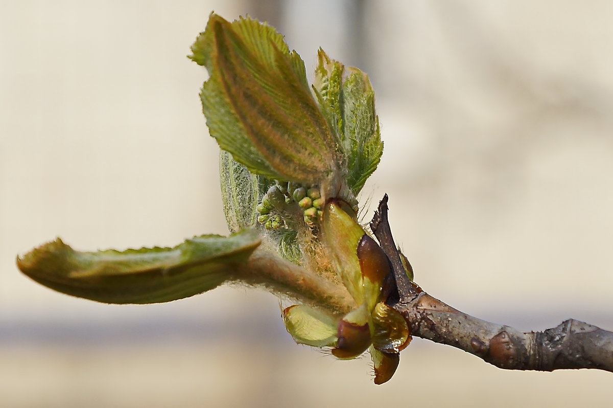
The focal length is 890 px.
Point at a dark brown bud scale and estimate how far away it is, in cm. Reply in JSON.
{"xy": [372, 259], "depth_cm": 15.5}
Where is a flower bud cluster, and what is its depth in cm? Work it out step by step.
Pixel: (287, 199)
Opposite edges: (257, 211), (322, 198)
Size in pixels = √((322 − 257)² + (211 − 198)²) = 66 px
Real size ≈ 1.2 cm
Depth = focal length × real size / size in pixels = 890 × 1.2 / 66 = 16.2 cm
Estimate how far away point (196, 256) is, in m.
0.144
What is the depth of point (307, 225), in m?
0.165
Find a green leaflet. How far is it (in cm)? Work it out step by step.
Pixel: (140, 268)
Opposite edges: (22, 272), (251, 253)
Size in pixels = √((251 − 22)² + (272 − 253)²) = 230 px
Real size ≈ 3.7 cm
Depth = focal length × real size / size in pixels = 890 × 3.7 / 230 = 14.3 cm
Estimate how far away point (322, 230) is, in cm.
16.3
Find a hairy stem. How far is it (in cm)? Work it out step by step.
Pixel: (295, 282)
Opposite edges: (243, 264), (355, 304)
Size in pixels = √((355 − 243)² + (304 − 264)²) = 119 px
Real size ≈ 2.1 cm
Depth = focal length × real size / size in pixels = 890 × 2.1 / 119 = 15.7 cm
